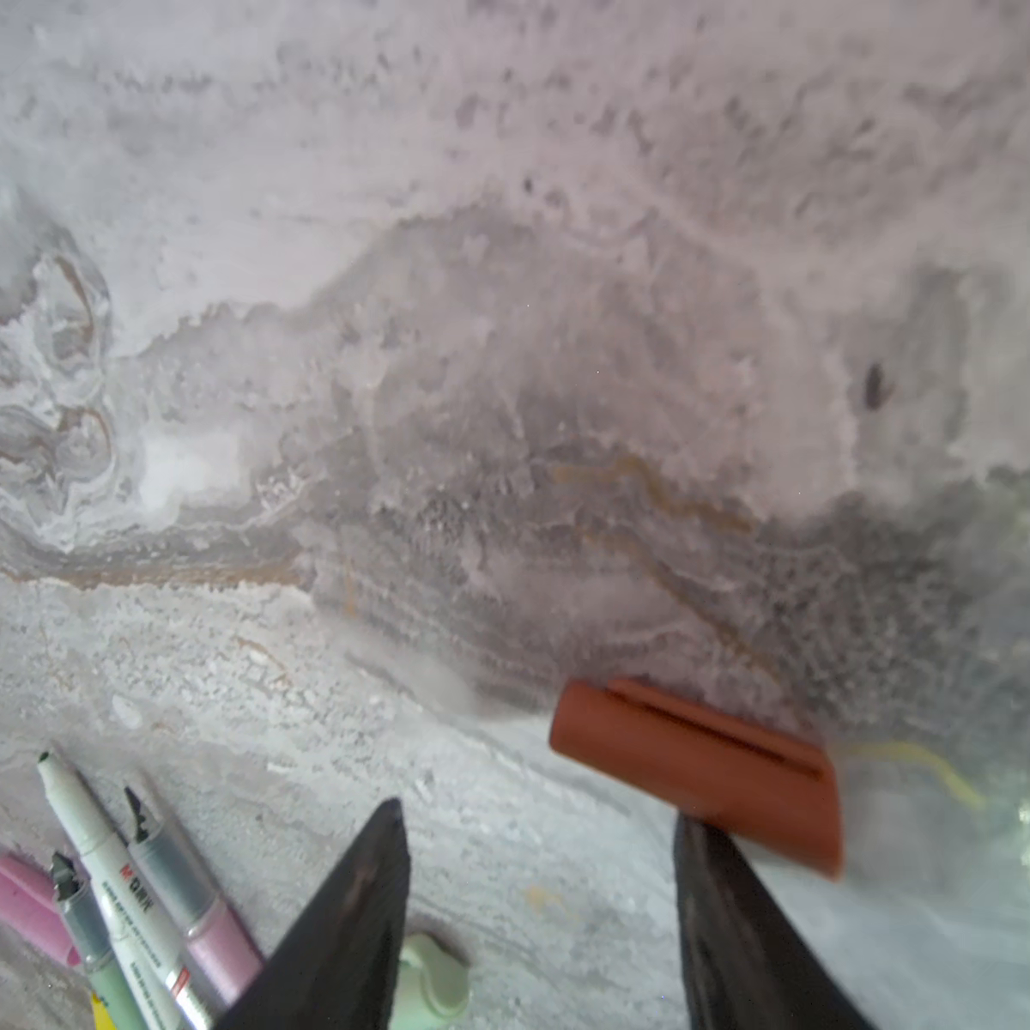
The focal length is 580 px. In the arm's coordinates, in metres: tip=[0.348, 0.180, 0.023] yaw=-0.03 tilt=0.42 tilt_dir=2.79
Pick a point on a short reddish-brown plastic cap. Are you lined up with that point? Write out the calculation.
Short reddish-brown plastic cap: at (698, 771)
Spot straight below the gripper: (555, 781)
Gap right in the image ≈ 0.025 m
Gap up in the image ≈ 0.018 m
Image right, in the arm's axes = (cos(yaw), sin(yaw)) = (cos(-0.03), sin(-0.03)) = (1.000, -0.030)
Image up, in the arm's axes = (-sin(yaw), cos(yaw)) = (0.030, 1.000)
Move = gap right × image right + gap up × image up = 0.025 × (1.000, -0.030) + 0.018 × (0.030, 1.000) = (0.026, 0.017) m
Goal = tip + move = (0.348, 0.180) + (0.026, 0.017) = (0.374, 0.197) m
Distance to move = √(0.026² + 0.017²) = 0.031 m
Lined up (within 0.02 m)? 0.031 ≥ 0.02, so no
